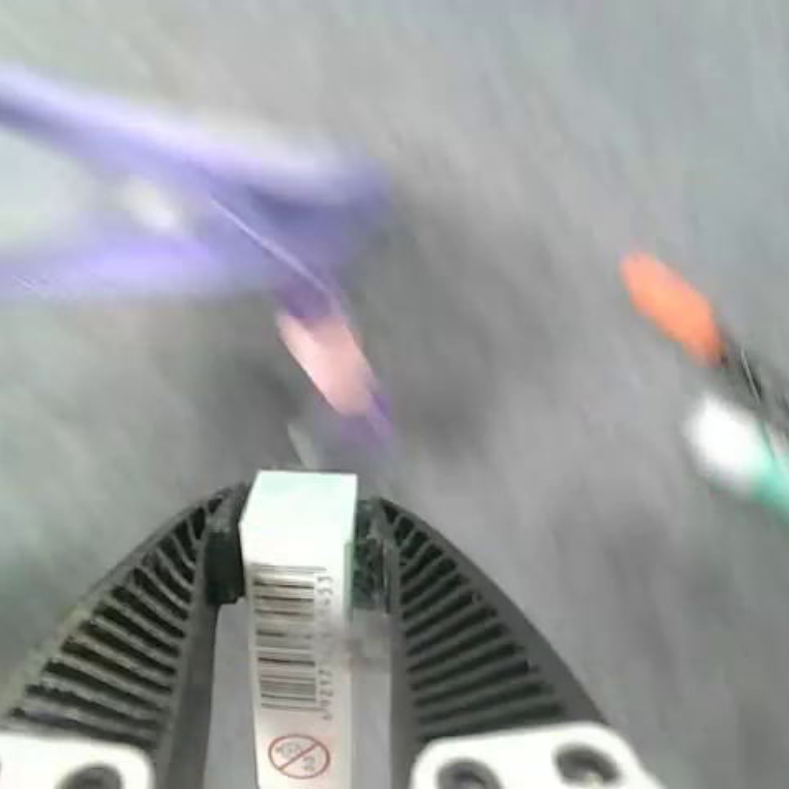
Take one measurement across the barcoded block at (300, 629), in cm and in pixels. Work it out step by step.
Actual size ~ 1.6 cm
Edge pixels: (249, 629), (347, 629)
Size in the image = 347 - 249 = 98 px
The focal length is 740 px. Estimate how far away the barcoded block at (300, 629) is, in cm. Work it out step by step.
Distance from the camera = focal length * actual size / size in the image = 740 * 1.6 / 98 = 12.1 cm
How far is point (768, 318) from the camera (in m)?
0.32
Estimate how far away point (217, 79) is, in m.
0.36
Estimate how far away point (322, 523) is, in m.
0.12
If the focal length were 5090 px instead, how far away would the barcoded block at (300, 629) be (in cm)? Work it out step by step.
Distance from the camera = focal length * actual size / size in the image = 5090 * 1.6 / 98 = 83.1 cm
